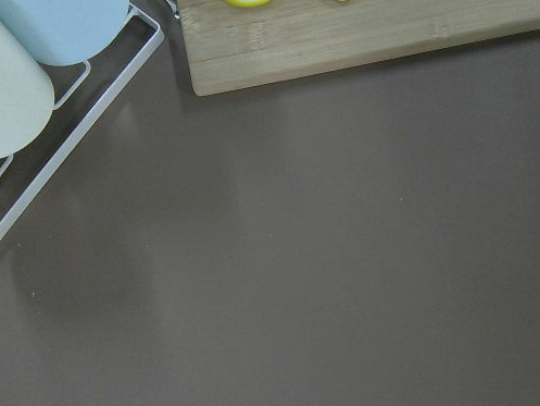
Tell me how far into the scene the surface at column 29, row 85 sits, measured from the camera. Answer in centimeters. ~28.8 cm
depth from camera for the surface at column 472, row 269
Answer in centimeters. ~35.9 cm
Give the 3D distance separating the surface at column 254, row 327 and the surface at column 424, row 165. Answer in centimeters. ~17.1 cm
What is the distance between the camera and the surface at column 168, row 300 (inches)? ~14.4 in
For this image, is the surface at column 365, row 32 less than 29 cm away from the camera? No
